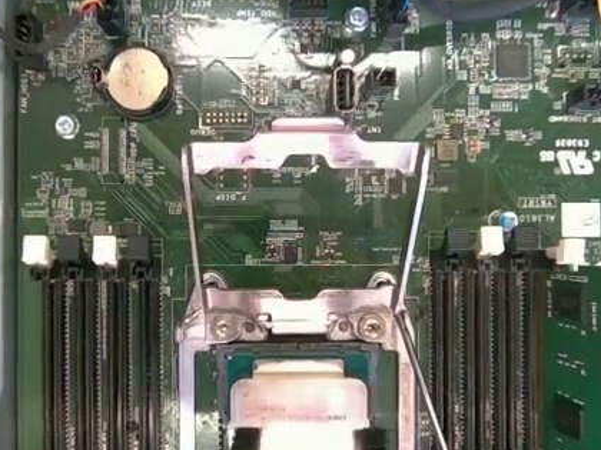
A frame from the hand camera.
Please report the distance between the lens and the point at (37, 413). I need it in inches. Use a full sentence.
The point at (37, 413) sits 7.0 in from the camera.

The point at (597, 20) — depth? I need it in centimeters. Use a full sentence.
The camera sees the point at (597, 20) at a depth of 19.3 cm.

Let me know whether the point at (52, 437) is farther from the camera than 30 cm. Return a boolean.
False

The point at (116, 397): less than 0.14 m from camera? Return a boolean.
False

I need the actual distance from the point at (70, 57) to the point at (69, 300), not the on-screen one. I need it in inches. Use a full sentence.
The direct distance between the point at (70, 57) and the point at (69, 300) works out to 3.1 in.

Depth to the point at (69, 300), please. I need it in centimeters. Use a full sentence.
The distance from the camera to the point at (69, 300) is 17.8 cm.

